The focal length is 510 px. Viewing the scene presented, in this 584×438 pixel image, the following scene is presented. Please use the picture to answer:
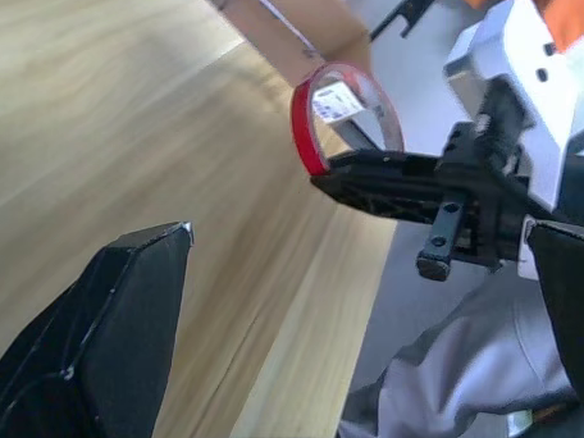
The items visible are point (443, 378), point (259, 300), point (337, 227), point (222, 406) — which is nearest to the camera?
point (222, 406)

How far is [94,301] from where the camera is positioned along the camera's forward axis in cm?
7.1

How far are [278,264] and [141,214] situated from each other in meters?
0.082

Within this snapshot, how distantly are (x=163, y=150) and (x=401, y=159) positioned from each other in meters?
0.127

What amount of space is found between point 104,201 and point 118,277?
172 millimetres

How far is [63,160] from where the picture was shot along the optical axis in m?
0.233

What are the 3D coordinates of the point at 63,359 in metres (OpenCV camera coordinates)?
(-0.028, 0.017, 0.063)

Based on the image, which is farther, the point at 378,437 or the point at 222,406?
the point at 378,437

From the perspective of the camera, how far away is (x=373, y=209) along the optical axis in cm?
25.8

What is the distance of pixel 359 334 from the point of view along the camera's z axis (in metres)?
0.300

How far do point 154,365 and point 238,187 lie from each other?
21.5 cm

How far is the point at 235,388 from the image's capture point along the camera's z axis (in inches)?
9.09

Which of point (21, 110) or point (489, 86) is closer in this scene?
point (489, 86)

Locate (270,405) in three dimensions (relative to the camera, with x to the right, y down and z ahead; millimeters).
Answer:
(-10, 86, 238)

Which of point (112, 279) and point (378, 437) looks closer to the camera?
point (112, 279)

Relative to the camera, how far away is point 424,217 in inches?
9.43

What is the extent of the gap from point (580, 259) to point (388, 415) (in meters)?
0.772

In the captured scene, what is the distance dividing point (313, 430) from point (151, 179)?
0.146 metres

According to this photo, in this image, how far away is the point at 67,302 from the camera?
0.071 meters

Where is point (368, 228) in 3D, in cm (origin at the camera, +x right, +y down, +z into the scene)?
(5.5, 0.7, 36.2)

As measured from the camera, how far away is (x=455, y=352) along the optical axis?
73.2 cm

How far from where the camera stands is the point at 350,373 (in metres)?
0.280

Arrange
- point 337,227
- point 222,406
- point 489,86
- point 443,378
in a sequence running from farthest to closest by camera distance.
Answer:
point 443,378 > point 337,227 > point 222,406 > point 489,86
